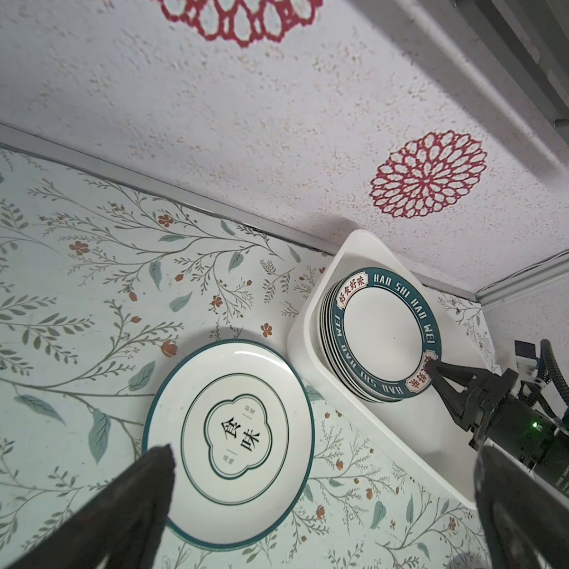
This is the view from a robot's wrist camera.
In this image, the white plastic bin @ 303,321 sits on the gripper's left.
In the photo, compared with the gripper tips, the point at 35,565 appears lower.
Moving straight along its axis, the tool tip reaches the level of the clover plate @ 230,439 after 160mm.
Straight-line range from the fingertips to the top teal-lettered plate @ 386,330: 386mm.
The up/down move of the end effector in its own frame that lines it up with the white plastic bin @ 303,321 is 114mm down.
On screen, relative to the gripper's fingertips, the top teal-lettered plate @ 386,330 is higher.
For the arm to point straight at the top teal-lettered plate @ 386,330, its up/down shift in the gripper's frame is 185mm down.
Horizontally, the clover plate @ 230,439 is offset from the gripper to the left.
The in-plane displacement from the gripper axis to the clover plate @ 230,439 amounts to 100mm left and 194mm down.
